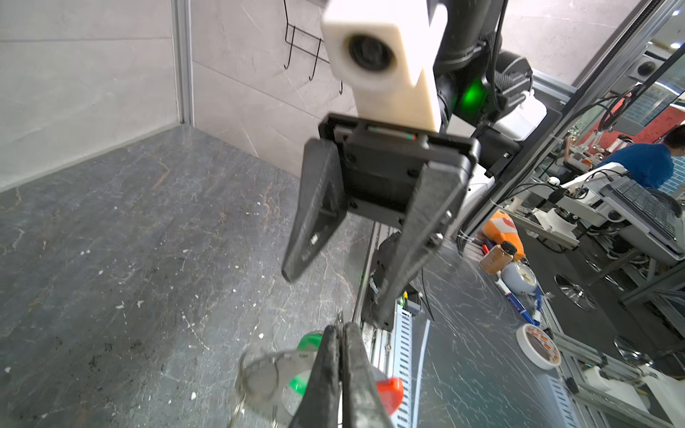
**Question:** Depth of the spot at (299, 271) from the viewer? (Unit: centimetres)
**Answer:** The depth is 14 cm.

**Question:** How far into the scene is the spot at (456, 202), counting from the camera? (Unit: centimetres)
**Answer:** Maybe 12 cm.

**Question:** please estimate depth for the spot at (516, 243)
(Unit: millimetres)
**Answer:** Roughly 788 mm.

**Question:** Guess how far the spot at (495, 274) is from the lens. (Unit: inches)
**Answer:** Around 29 in.

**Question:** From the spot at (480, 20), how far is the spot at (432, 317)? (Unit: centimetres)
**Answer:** Close to 56 cm.

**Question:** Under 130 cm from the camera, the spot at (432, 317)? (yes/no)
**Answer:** yes

